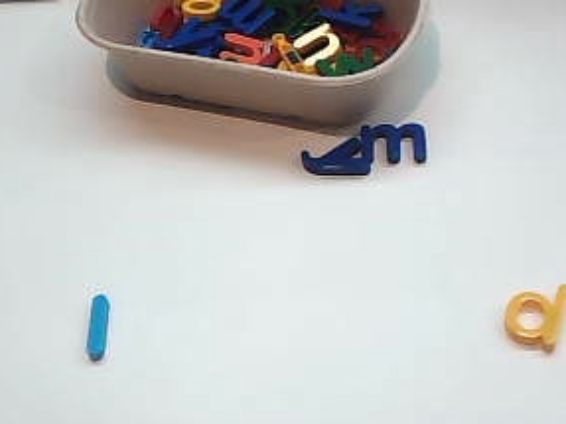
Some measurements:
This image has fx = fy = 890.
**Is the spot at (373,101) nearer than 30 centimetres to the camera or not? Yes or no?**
No

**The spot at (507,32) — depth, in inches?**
Approximately 20.2 inches

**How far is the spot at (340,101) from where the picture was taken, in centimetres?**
Approximately 45.2 centimetres

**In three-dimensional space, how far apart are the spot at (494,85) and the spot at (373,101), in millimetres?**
Approximately 72 millimetres

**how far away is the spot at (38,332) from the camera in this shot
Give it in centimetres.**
Approximately 41.7 centimetres

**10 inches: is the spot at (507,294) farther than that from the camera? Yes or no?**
Yes

